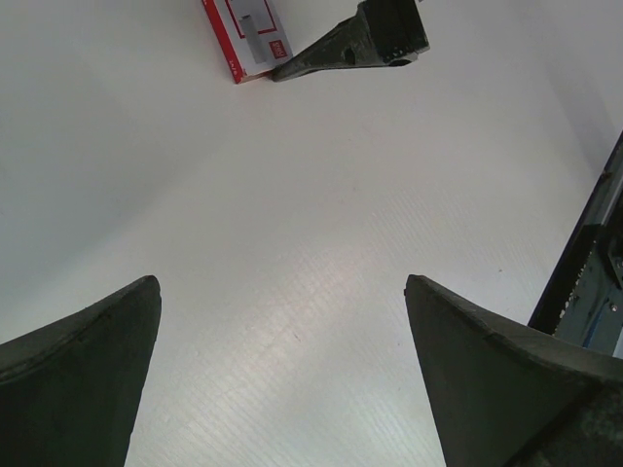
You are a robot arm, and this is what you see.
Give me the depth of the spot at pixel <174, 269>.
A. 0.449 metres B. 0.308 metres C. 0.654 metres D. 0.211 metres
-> D
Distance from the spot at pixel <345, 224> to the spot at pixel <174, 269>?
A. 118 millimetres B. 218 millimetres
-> A
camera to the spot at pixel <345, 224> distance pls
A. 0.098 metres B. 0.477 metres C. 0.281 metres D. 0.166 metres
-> C
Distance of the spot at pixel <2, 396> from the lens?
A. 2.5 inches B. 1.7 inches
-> A
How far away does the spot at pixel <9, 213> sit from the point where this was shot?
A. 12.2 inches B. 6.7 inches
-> B
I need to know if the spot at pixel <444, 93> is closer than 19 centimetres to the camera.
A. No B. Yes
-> A
